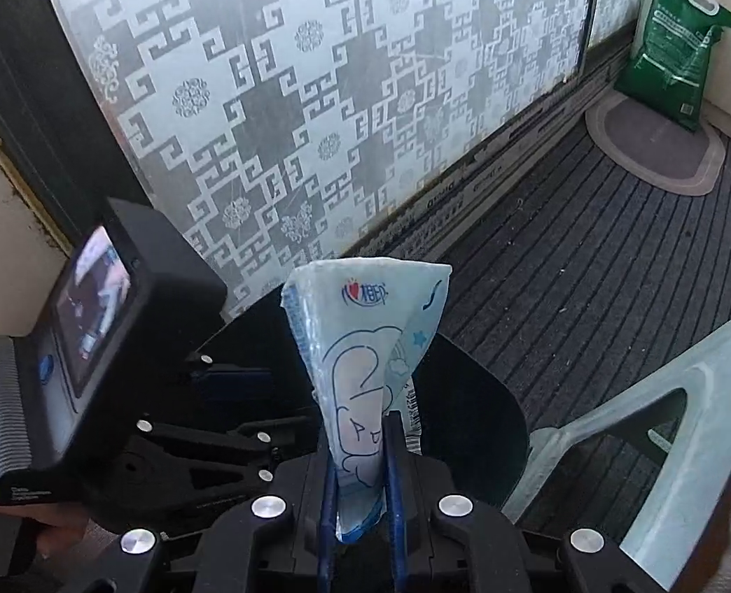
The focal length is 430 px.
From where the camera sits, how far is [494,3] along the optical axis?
0.44 metres

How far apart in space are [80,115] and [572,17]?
816 millimetres

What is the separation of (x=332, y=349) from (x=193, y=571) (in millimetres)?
66

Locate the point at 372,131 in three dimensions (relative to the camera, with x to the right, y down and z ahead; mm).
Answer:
(8, -173, 426)

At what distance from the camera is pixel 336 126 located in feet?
1.25

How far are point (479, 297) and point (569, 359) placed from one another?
0.542 ft

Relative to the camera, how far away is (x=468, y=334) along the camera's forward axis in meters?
0.60

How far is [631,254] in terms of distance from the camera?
664mm

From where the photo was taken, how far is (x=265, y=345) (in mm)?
340

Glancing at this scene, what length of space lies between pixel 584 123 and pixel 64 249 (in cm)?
105.8

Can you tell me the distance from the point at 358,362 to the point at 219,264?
0.29m

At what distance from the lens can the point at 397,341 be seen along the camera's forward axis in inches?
4.60

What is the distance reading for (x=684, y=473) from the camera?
131 millimetres

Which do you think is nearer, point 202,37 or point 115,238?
point 115,238

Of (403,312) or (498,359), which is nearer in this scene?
(403,312)

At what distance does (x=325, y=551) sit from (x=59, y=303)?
0.14 m

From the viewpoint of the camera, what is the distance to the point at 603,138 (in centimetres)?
85.0

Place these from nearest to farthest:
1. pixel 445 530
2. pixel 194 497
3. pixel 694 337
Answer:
pixel 445 530
pixel 194 497
pixel 694 337

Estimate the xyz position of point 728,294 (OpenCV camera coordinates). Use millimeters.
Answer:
(687, -12, 598)

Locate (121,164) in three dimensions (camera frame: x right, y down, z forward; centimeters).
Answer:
(-15.8, -8.7, 23.9)

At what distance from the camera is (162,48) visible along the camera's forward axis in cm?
21.6

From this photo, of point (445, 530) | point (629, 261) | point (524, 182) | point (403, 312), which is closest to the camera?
point (445, 530)
